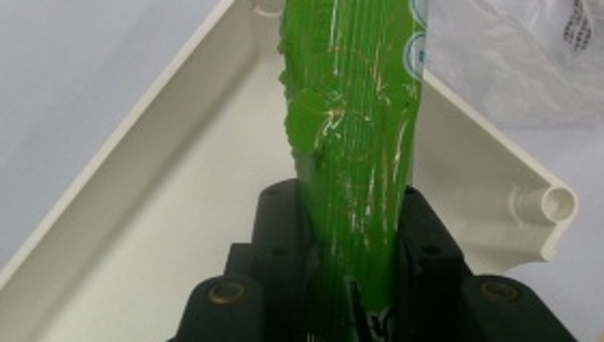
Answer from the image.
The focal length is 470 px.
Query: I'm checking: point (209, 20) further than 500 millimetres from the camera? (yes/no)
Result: No
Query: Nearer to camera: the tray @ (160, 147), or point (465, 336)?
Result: Point (465, 336)
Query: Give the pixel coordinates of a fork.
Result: Not found
